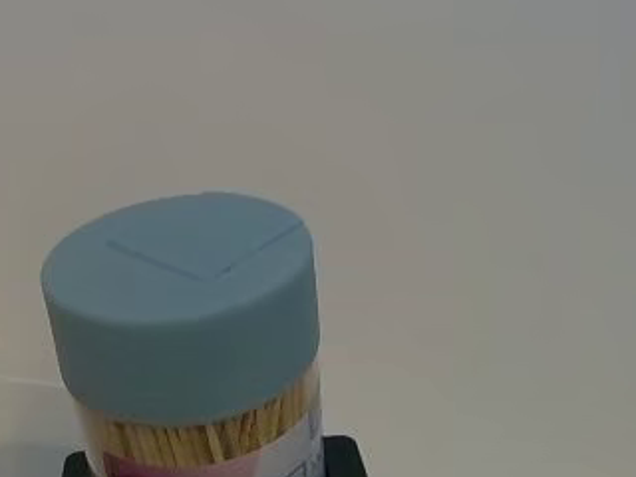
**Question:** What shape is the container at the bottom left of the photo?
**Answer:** It is roughly cylindrical.

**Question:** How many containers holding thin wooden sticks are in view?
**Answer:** There is one container of thin wooden sticks.

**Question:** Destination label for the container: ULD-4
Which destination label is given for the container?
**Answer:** The container's destination label is ULD-4.

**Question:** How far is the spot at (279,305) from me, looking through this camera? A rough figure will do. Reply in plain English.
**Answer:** Looks like 117 millimetres.

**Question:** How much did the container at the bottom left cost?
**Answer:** The photo can't tell us what the container cost.

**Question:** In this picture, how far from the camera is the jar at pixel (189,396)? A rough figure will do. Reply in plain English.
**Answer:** The camera is 114 millimetres from the jar at pixel (189,396).

